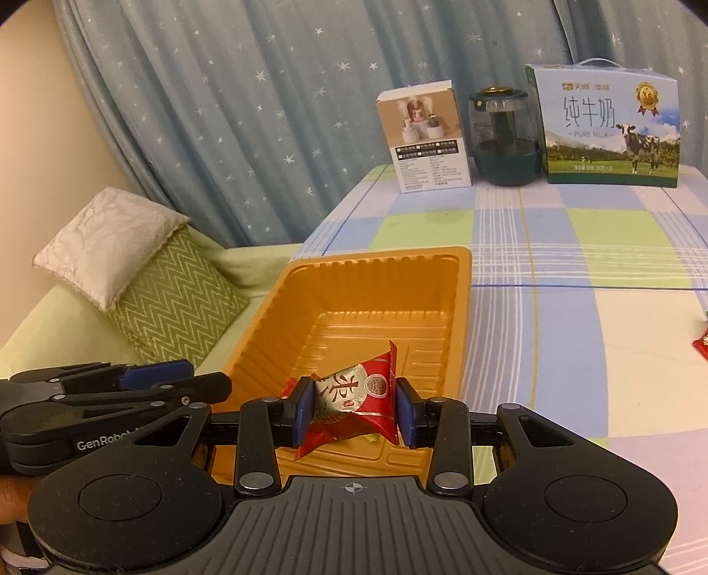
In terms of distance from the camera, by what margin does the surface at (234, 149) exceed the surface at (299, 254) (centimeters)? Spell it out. forty-one centimetres
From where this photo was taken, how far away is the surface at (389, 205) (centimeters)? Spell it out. fifty-seven centimetres
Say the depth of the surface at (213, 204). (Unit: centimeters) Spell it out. one hundred seventeen centimetres
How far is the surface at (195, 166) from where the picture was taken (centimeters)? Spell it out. one hundred seven centimetres
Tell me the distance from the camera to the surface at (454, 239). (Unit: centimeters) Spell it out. forty-four centimetres
